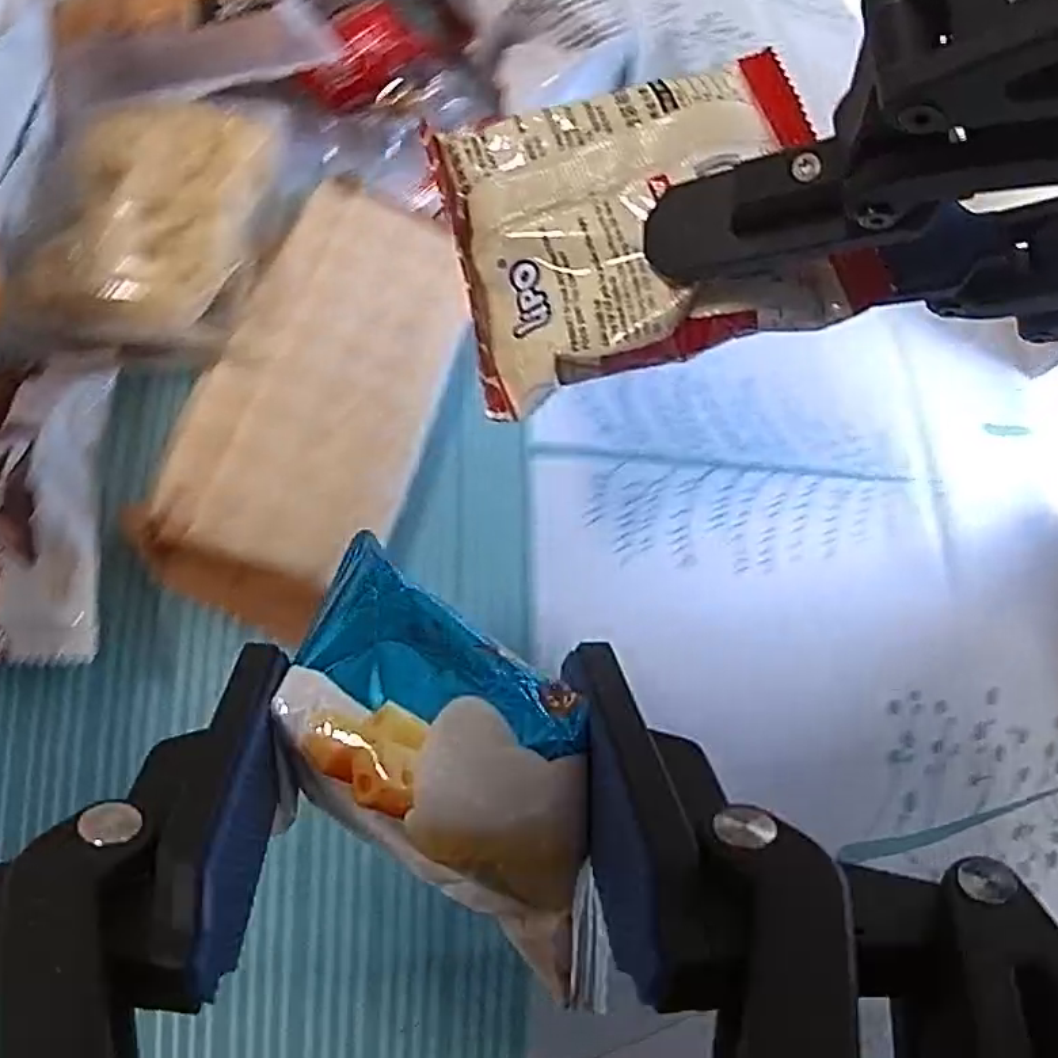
Prompt: To reach the dark snowflake packet seen at (0, 545) in this image, which way should the brown packet seen at (285, 383) go vertically?
Response: down

Prompt: In comparison with the dark snowflake packet seen at (0, 545), is the brown packet seen at (285, 383) positioned left or right in the photo?
Response: right

Prompt: Is the brown packet seen at (285, 383) narrow enough to fit between fingers with a 3 cm opening? Reply YES or NO.
Response: NO

